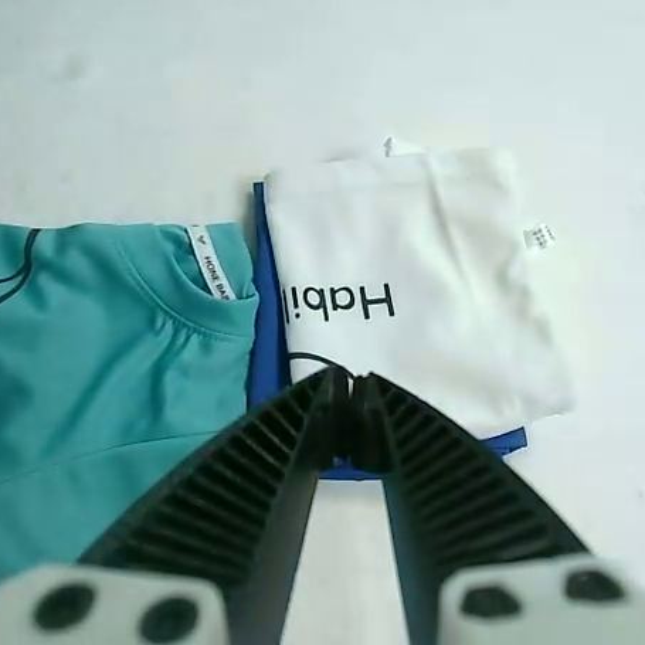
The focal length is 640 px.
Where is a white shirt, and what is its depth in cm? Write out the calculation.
Pixel: (404, 291)
Edge pixels: (284, 319), (527, 280)
Span in the image = sqrt((527 - 284)**2 + (319 - 280)**2) = 246 px
Physical span ~ 13.1 cm
Depth = focal length * physical span / span in the image = 640 * 13.1 / 246 = 34.1 cm
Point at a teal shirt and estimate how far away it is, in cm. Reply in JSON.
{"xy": [65, 376], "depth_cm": 29.4}
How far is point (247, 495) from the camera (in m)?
0.098
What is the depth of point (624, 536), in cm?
35.4
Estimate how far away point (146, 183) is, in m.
0.367
